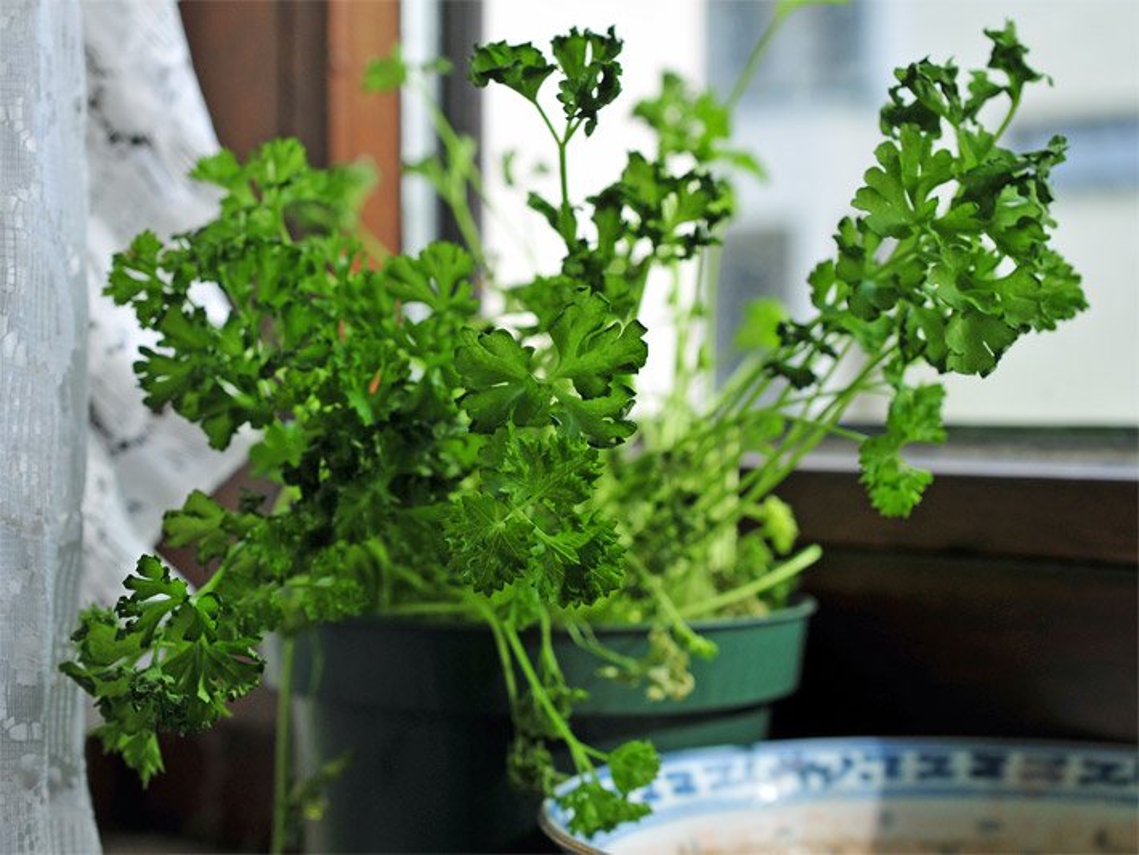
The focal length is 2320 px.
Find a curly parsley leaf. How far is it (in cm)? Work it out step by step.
Position in the image: (889, 446)
Endpoints: (879, 512), (924, 385)
Apparent span = sqrt((924 - 879)**2 + (512 - 385)**2) = 135 px
Physical span ~ 3.5 cm
Depth = focal length * physical span / apparent span = 2320 * 3.5 / 135 = 60.1 cm
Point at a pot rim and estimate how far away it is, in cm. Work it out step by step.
Position in the image: (607, 628)
Endpoints: (313, 628), (814, 613)
Apparent span = sqrt((814 - 313)**2 + (628 - 613)**2) = 501 px
Physical span ~ 15.4 cm
Depth = focal length * physical span / apparent span = 2320 * 15.4 / 501 = 71.3 cm
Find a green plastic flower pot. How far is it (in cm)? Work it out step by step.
Position in the image: (467, 724)
Endpoints: (299, 753), (799, 671)
Apparent span = sqrt((799 - 299)**2 + (753 - 671)**2) = 507 px
Physical span ~ 14.8 cm
Depth = focal length * physical span / apparent span = 2320 * 14.8 / 507 = 67.7 cm
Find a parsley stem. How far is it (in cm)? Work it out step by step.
Position in the image: (547, 701)
Endpoints: (504, 626), (587, 770)
Apparent span = sqrt((587 - 504)**2 + (770 - 626)**2) = 166 px
Physical span ~ 4.3 cm
Depth = focal length * physical span / apparent span = 2320 * 4.3 / 166 = 60.1 cm
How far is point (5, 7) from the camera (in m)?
0.56
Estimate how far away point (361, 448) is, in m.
0.58
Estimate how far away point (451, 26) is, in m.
0.94
